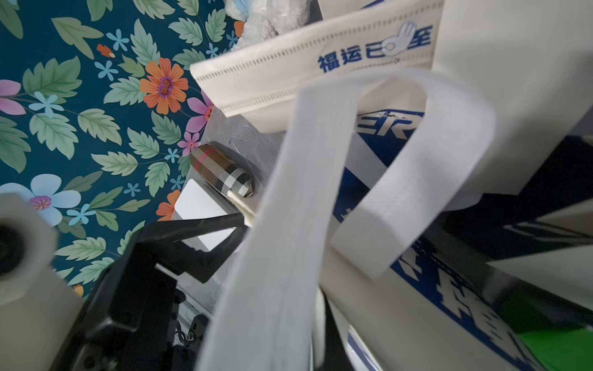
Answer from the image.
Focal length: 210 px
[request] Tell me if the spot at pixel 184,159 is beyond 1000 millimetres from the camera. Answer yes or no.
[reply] no
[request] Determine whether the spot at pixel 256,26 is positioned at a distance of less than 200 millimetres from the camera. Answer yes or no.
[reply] no
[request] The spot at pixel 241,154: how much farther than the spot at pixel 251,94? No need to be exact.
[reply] The spot at pixel 241,154 sits 313 millimetres further back.
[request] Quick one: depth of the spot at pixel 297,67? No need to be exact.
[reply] Close to 102 millimetres.
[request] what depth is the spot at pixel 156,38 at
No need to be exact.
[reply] I'd estimate 406 millimetres.
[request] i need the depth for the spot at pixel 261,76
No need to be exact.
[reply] Looks like 107 millimetres.
